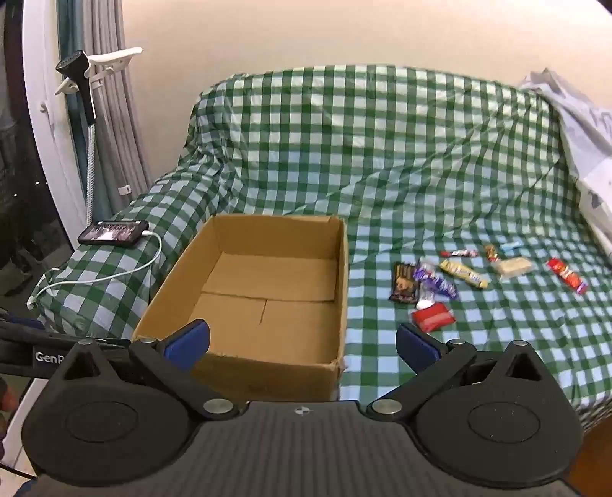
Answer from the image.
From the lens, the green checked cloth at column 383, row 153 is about 0.739 m away.
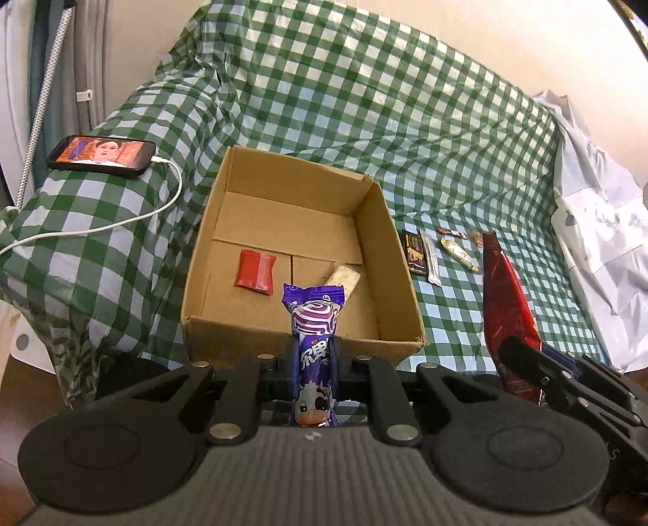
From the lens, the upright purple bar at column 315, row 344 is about 0.141 m away.
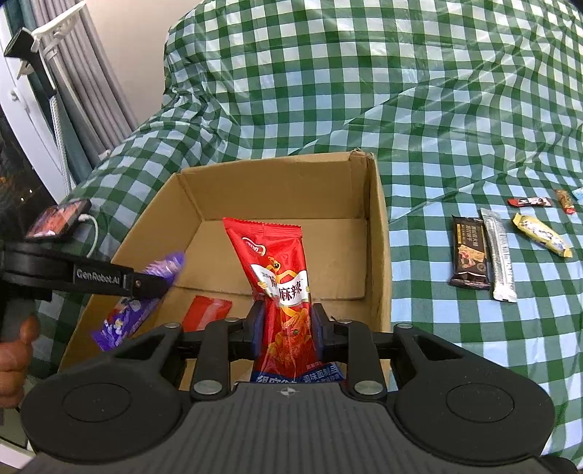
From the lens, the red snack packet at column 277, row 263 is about 0.142 m away.
